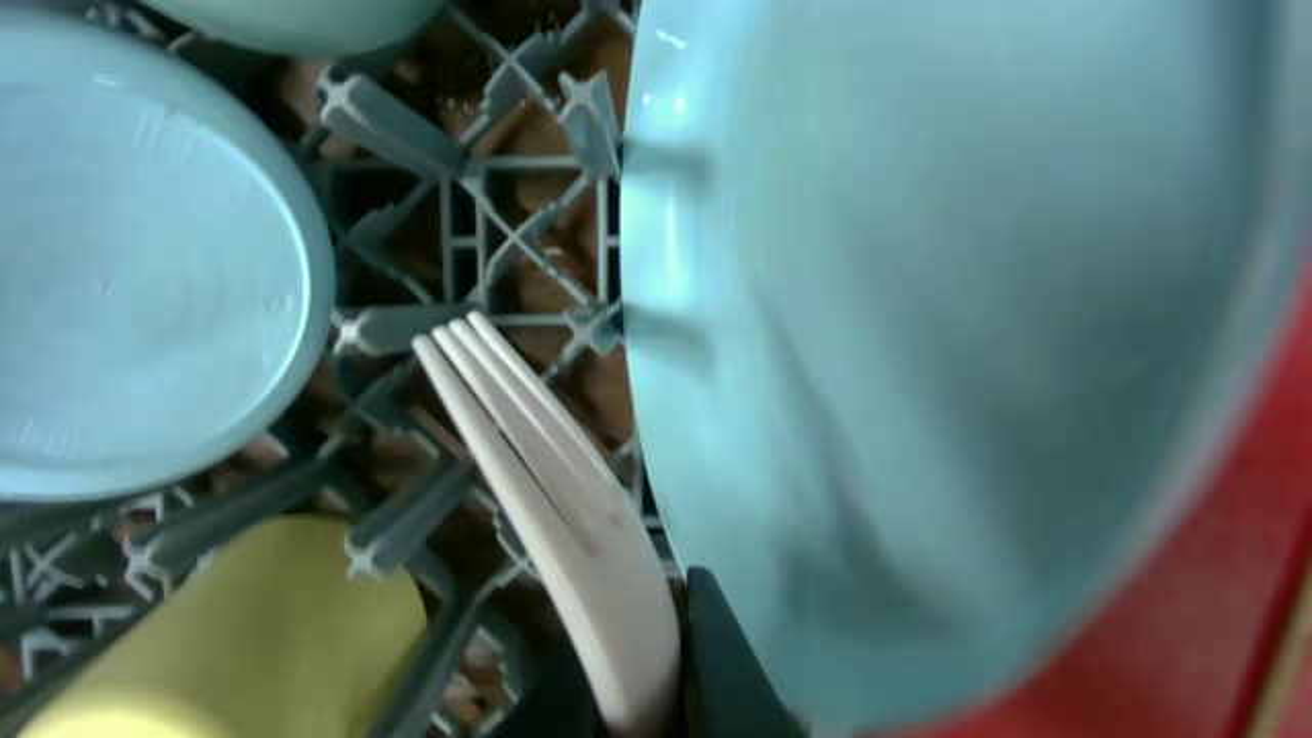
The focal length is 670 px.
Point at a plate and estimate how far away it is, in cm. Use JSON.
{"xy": [167, 249], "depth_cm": 14.5}
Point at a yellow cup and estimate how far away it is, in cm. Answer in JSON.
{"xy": [267, 654], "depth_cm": 15.6}
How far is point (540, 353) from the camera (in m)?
0.230
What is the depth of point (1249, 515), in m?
0.251
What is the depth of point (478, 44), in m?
0.214
